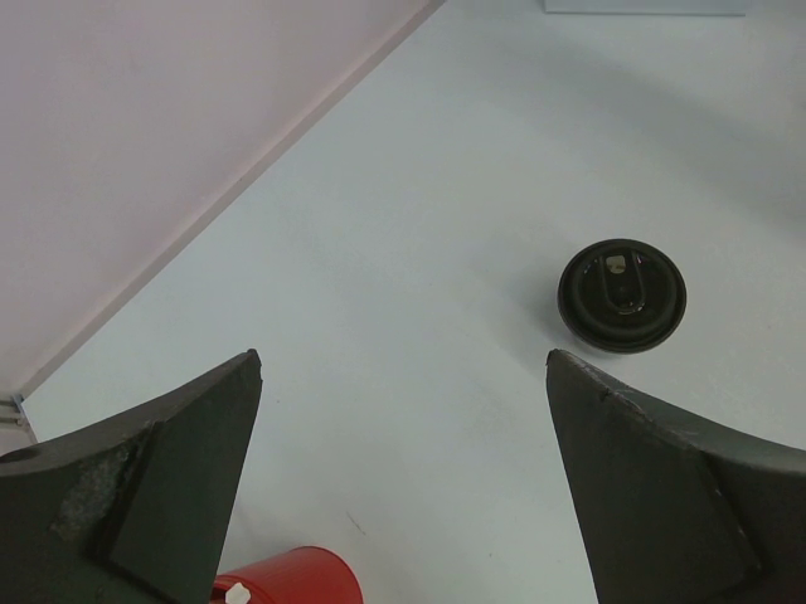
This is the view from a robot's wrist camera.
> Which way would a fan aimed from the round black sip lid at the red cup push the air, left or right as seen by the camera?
Left.
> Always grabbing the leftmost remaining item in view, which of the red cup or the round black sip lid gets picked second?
The round black sip lid.
